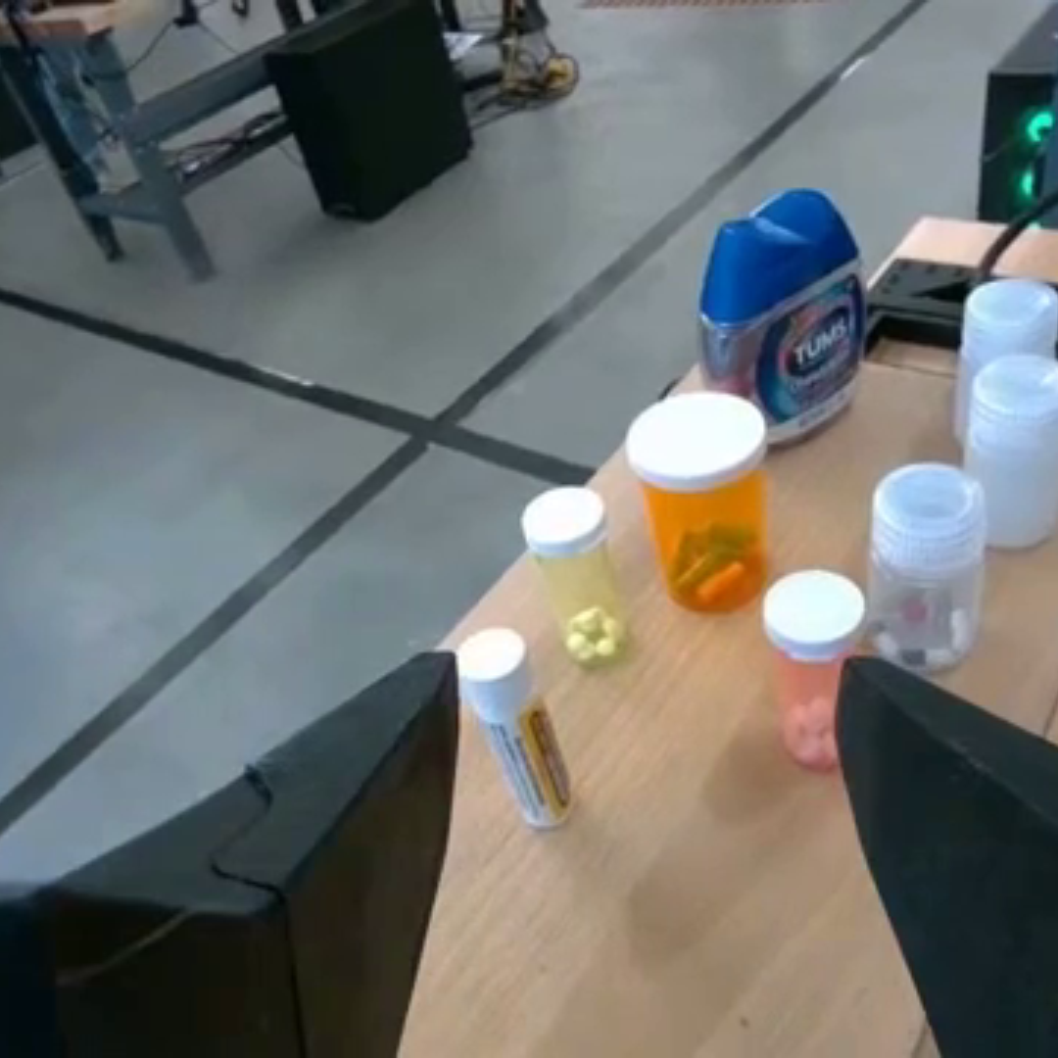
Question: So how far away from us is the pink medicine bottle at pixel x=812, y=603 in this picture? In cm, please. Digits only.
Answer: 25.4

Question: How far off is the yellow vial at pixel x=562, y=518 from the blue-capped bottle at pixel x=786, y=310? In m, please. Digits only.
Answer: 0.127

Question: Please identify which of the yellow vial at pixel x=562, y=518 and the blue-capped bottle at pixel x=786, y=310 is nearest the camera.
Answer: yellow vial

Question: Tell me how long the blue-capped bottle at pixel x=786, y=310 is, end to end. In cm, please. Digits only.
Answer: 9.5

